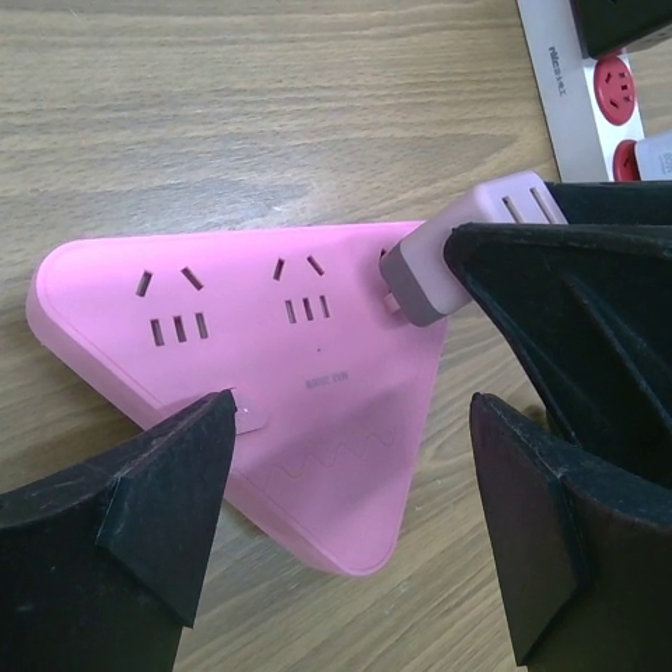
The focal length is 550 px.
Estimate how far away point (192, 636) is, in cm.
18.9
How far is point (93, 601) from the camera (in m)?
0.079
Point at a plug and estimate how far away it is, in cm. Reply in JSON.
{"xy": [427, 293], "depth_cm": 16.0}
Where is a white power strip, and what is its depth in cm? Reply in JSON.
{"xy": [585, 139], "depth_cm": 28.9}
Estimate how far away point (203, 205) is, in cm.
19.3
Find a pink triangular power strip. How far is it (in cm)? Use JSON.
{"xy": [275, 315], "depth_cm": 17.1}
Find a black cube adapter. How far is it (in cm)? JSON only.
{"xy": [613, 27], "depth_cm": 25.1}
